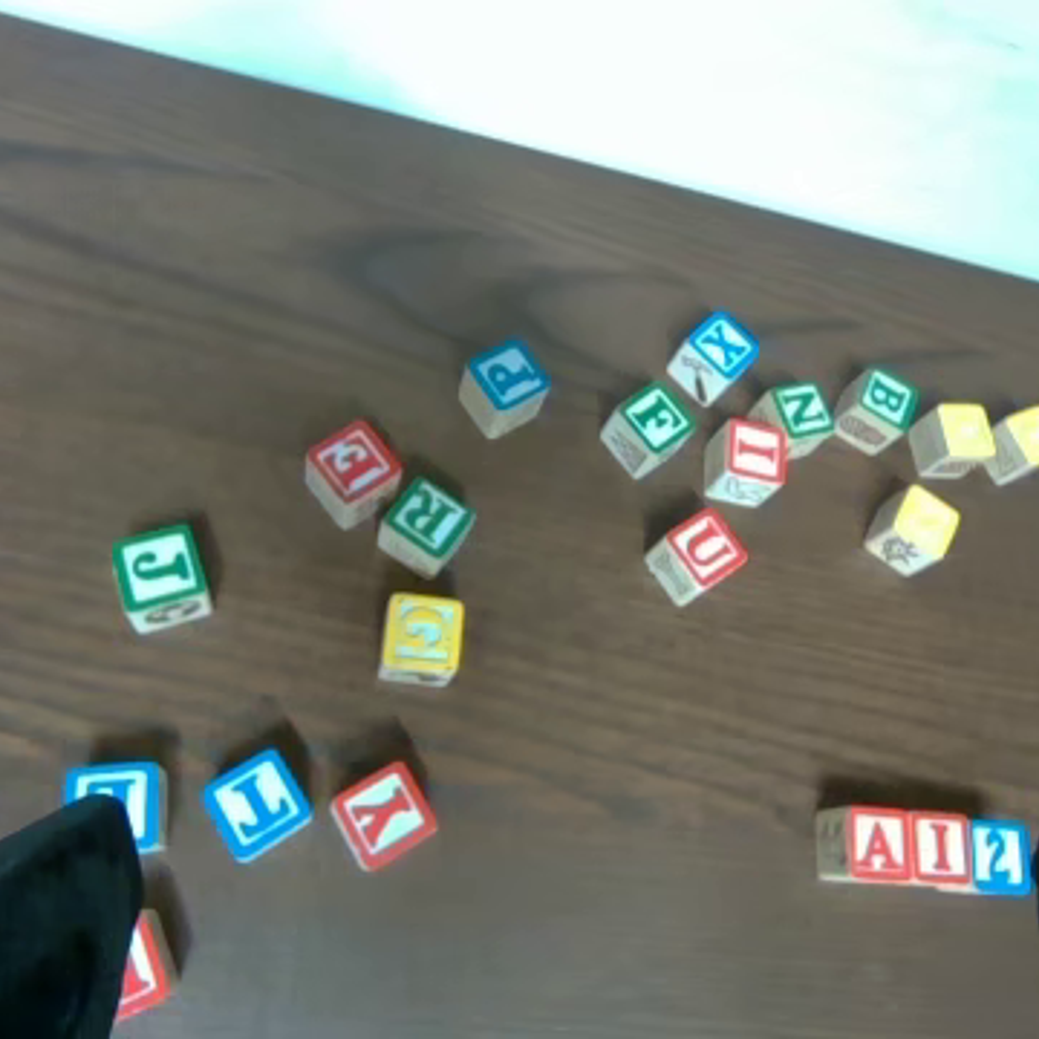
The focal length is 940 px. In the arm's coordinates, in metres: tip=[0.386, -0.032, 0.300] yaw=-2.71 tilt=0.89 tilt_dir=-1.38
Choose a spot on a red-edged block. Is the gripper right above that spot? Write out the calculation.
Red-edged block: at (878, 832)
Spot straight below the gripper: (353, 896)
Offset right in the image ≈ 0.215 m
Offset up in the image ≈ 0.027 m
Image right, in the arm's axes = (cos(yaw), sin(yaw)) = (cos(-2.71), sin(-2.71)) = (-0.908, -0.418)
Image up, in the arm's axes = (-sin(yaw), cos(yaw)) = (0.418, -0.908)
Move = offset right * image right + offset up * image up = 0.215 * (-0.908, -0.418) + 0.027 * (0.418, -0.908) = (-0.184, -0.114) m
Goal = tip + move = (0.386, -0.032) + (-0.184, -0.114) = (0.202, -0.146) m
Length of the move = sqrt((-0.184)^2 + (-0.114)^2) = 0.216 m
Lined up (within 0.02 m)? 0.216 >= 0.02, so no
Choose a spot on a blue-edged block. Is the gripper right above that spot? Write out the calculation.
Blue-edged block: at (258, 803)
Spot straight below the gripper: (353, 896)
Offset right in the image ≈ -0.039 m
Offset up in the image ≈ 0.031 m
Image right, in the arm's axes = (cos(yaw), sin(yaw)) = (cos(-2.71), sin(-2.71)) = (-0.908, -0.418)
Image up, in the arm's axes = (-sin(yaw), cos(yaw)) = (0.418, -0.908)
Move = offset right * image right + offset up * image up = -0.039 * (-0.908, -0.418) + 0.031 * (0.418, -0.908) = (0.048, -0.012) m
Goal = tip + move = (0.386, -0.032) + (0.048, -0.012) = (0.434, -0.044) m
Length of the move = sqrt(0.048^2 + (-0.012)^2) = 0.049 m
Lined up (within 0.02 m)? 0.049 >= 0.02, so no
